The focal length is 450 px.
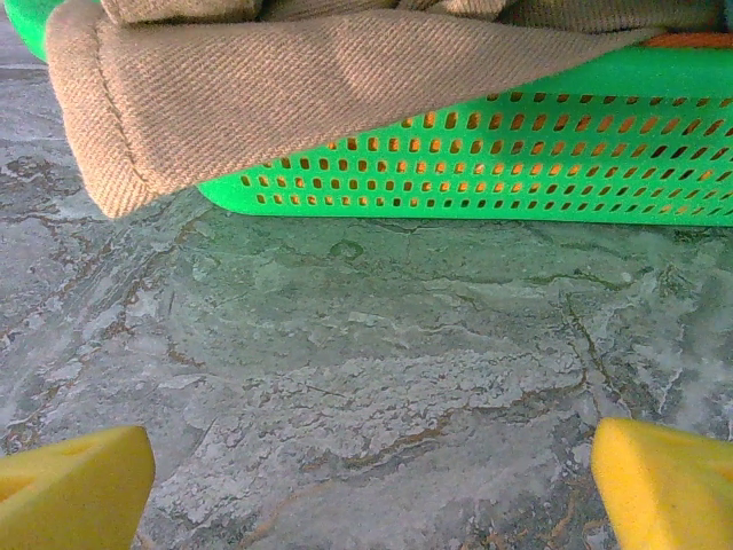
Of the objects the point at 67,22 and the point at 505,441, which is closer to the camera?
the point at 67,22

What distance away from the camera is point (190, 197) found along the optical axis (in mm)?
218

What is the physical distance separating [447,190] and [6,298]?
7.28 inches

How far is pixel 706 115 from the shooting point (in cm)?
13.7

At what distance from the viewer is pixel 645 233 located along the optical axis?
211 mm

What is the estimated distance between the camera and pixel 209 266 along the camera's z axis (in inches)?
7.60

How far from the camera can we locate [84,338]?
0.17 metres

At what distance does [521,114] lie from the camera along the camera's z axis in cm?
13.8

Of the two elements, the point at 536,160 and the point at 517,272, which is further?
the point at 517,272

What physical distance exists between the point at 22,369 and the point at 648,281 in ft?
0.83

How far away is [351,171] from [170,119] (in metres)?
0.08

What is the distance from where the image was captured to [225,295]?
0.606ft

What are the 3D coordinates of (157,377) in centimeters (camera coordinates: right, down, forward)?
(-7.7, 3.7, 16.2)

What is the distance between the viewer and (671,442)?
0.08 meters

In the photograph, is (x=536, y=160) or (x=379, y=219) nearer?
(x=536, y=160)

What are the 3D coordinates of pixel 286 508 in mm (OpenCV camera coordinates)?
(-25, 72, 137)

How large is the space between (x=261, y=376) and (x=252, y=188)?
0.245 ft

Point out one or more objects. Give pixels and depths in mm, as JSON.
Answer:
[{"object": "perforated basket wall", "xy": [515, 149], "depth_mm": 155}, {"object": "beige garment", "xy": [286, 92], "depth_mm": 100}]
